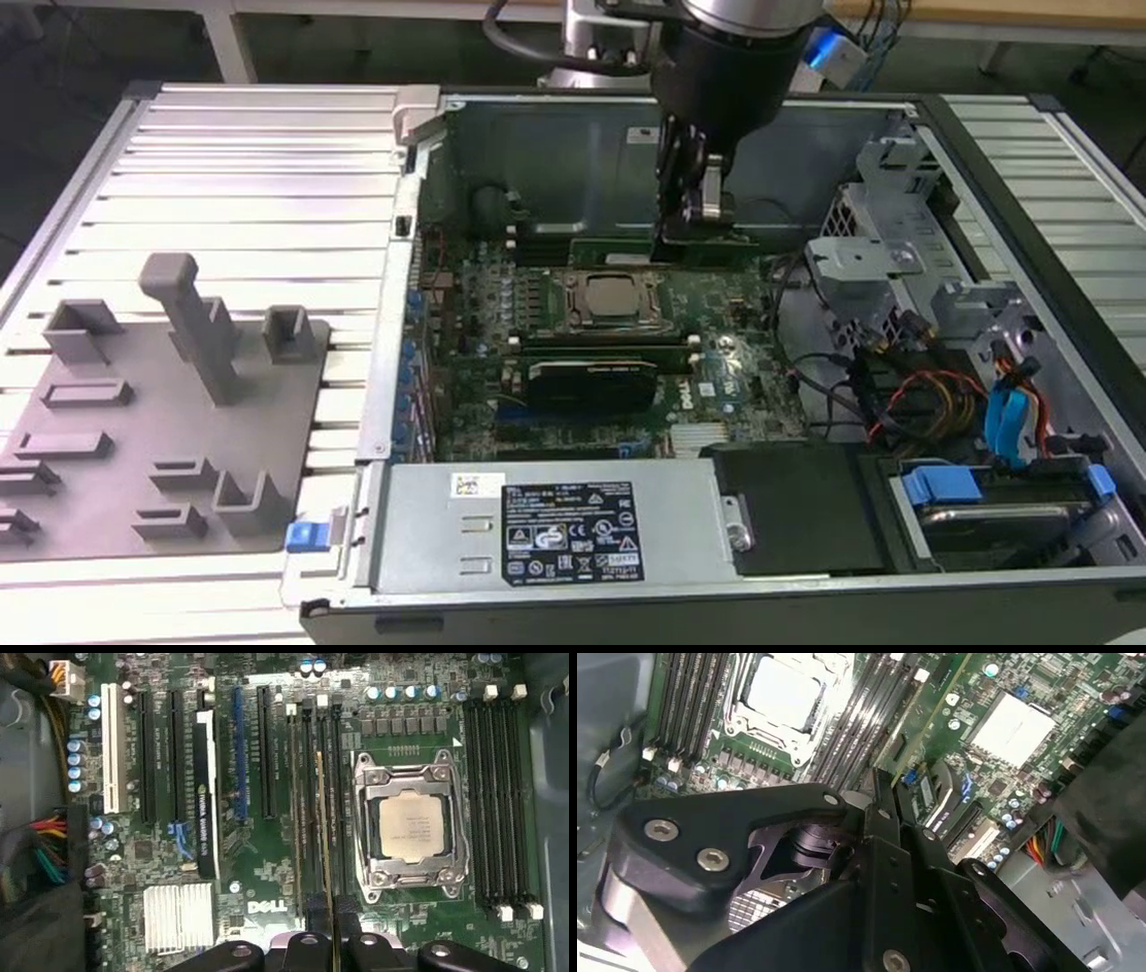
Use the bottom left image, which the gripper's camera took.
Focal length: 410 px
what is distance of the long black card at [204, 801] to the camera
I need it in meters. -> It's roughly 0.211 meters from the lens.
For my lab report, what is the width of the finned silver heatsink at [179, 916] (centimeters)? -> About 4.4 centimeters, judging by the image.
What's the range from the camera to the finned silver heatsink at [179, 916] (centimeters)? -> The depth is 26.7 centimeters.
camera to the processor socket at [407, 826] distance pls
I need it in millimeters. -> I'd say 276 millimeters.
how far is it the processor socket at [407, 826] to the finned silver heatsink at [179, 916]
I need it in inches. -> It comes to 6.4 inches.
